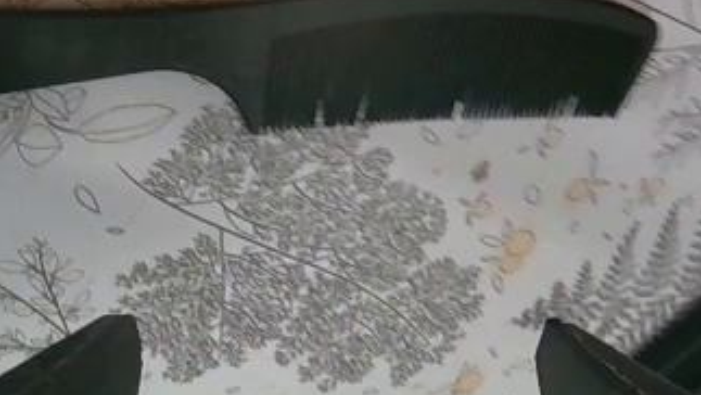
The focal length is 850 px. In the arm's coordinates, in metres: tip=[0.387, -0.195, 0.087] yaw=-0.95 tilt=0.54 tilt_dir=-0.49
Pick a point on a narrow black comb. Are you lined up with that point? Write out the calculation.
Narrow black comb: at (398, 51)
Spot straight below the gripper: (204, 161)
Error right in the image ≈ 0.048 m
Error up in the image ≈ 0.019 m
Image right, in the arm's axes = (cos(yaw), sin(yaw)) = (cos(-0.95), sin(-0.95)) = (0.582, -0.813)
Image up, in the arm's axes = (-sin(yaw), cos(yaw)) = (0.813, 0.582)
Move = error right · image right + error up · image up = 0.048 · (0.582, -0.813) + 0.019 · (0.813, 0.582) = (0.043, -0.028) m
Goal = tip + move = (0.387, -0.195) + (0.043, -0.028) = (0.430, -0.223) m
Distance to move = √(0.043² + (-0.028)²) = 0.051 m
Lined up (within 0.02 m)? 0.051 ≥ 0.02, so no
